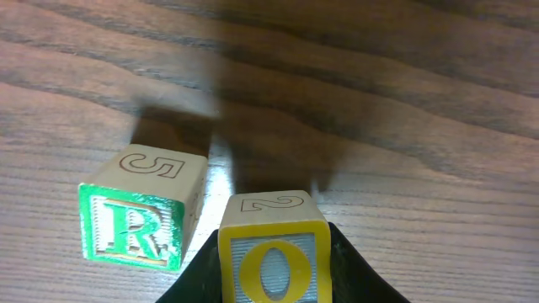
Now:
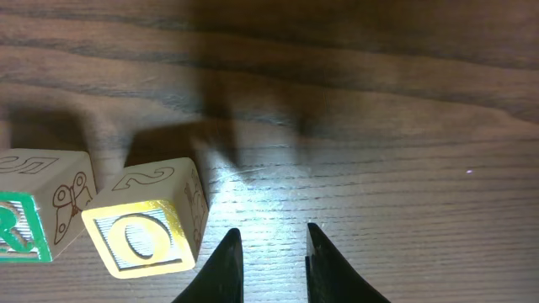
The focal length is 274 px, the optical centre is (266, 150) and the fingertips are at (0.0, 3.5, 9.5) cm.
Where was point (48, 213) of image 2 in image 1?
[186, 222]
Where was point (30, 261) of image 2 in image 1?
[157, 268]
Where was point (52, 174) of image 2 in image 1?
[191, 181]
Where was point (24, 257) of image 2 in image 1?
[153, 263]
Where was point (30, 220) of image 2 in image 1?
[175, 228]
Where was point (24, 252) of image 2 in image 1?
[154, 258]
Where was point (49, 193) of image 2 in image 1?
[190, 201]
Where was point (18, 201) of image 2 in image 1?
[165, 207]
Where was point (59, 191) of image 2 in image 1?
[193, 199]
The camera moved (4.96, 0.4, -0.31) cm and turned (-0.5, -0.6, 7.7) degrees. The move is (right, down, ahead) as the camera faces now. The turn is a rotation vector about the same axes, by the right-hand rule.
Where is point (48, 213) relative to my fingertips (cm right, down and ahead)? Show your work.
In image 1: (186, 222)
Lens distortion: small
With the camera's turn undone = (186, 222) rotated by (0.5, 0.6, -7.7) degrees = (199, 229)
Parallax in x = 199 - 48 = 151 px
Pixels from centre = 199 - 266 = -67 px
Depth = (focal length × move right - pixels from centre × move ahead) / parallax = (274 × 4.96 - (-67) × (-0.31)) / 151 = (1359.04 - 20.77) / 151 = 1338.27 / 151 = 8.9 cm
Right of the camera ≈ -7.2 cm
Down from the camera ≈ 2.1 cm
From the fingertips = (right, down, depth) - fingertips = (-7.2, 2.1, 8.9) - (0.0, 3.5, 9.5) = (-7.2, -1.4, -0.6) cm
Between the fingers? no
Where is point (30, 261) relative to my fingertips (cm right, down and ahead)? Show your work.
In image 1: (157, 268)
Lens distortion: small
With the camera's turn undone = (157, 268) rotated by (0.5, 0.6, -7.7) degrees = (177, 278)
Parallax in x = 177 - 30 = 147 px
Pixels from centre = 177 - 266 = -89 px
Depth = (focal length × move right - pixels from centre × move ahead) / parallax = (274 × 4.96 - (-89) × (-0.31)) / 147 = (1359.04 - 27.59) / 147 = 1331.45 / 147 = 9.1 cm
Right of the camera = (x - centre x) × depth / focal length = (30 - 266) × 9.1 / 274 = -7.8 cm
Down from the camera = (y - centre y) × depth / focal length = (261 - 150) × 9.1 / 274 = 3.7 cm
From the fingertips = (right, down, depth) - fingertips = (-7.8, 3.7, 9.1) - (0.0, 3.5, 9.5) = (-7.8, 0.2, -0.4) cm
Between the fingers? no
